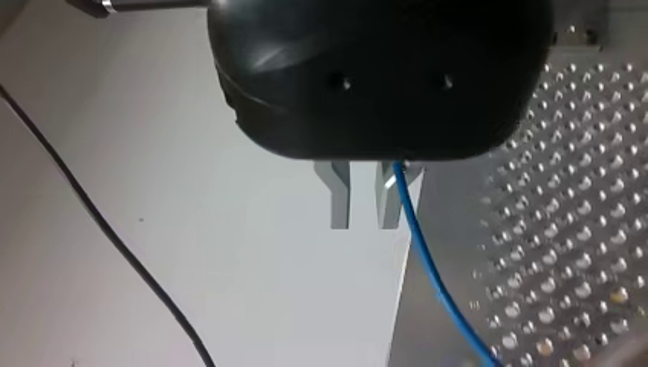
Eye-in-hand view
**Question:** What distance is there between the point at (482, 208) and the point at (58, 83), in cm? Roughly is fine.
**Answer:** 207 cm

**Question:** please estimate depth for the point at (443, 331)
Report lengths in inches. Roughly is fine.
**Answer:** 12 in

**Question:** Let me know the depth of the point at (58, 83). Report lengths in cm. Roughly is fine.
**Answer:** 193 cm

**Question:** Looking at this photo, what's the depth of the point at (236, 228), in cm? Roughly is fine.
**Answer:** 138 cm

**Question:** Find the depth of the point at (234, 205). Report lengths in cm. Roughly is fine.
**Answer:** 143 cm

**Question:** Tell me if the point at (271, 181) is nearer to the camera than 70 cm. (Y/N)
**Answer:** N

